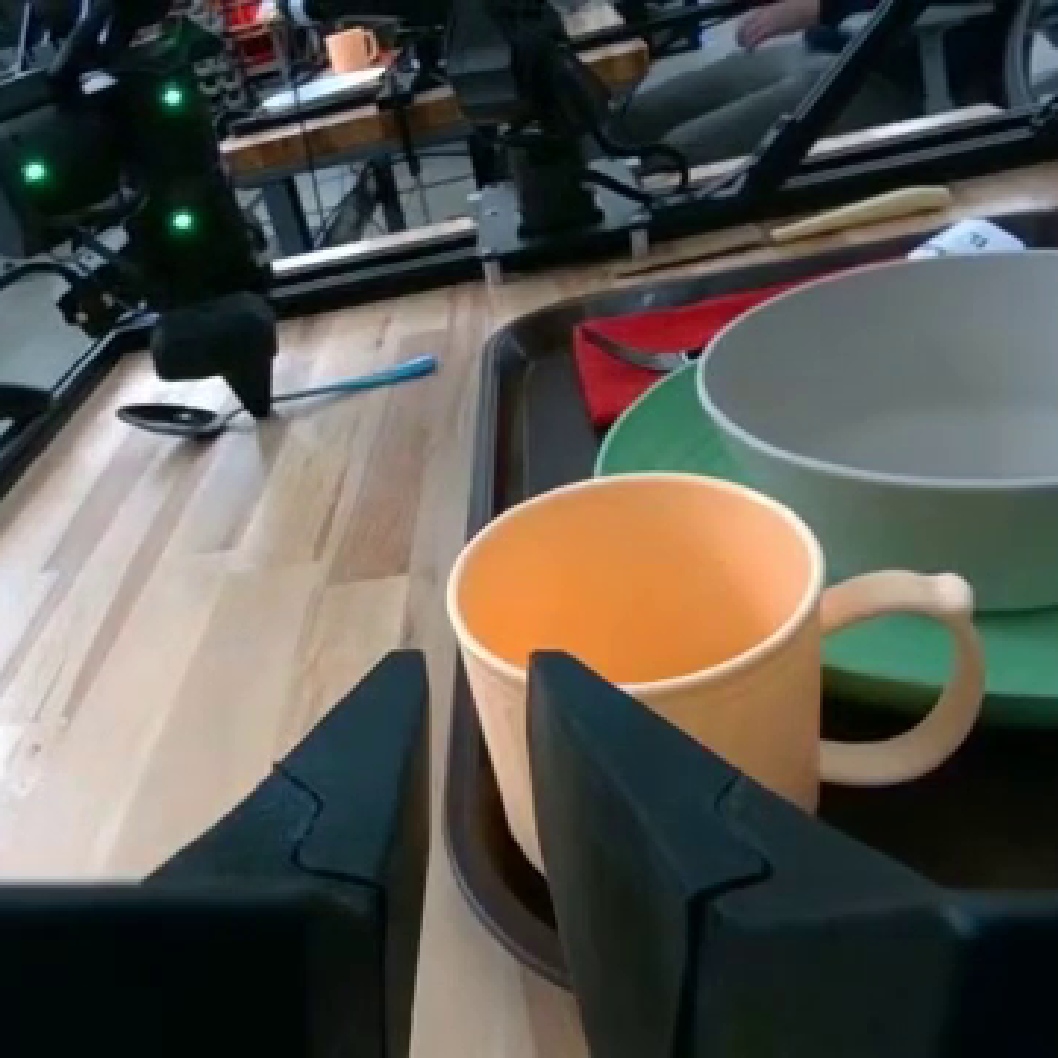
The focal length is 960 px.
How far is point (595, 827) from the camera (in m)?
0.078
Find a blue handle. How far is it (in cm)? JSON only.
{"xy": [412, 368], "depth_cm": 59.3}
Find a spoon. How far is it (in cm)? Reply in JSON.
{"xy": [177, 421], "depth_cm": 58.8}
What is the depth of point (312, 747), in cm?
7.9
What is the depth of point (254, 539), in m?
0.465
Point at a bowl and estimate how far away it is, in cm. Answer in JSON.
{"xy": [1000, 412], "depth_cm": 36.2}
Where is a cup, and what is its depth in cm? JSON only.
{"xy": [648, 571], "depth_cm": 25.5}
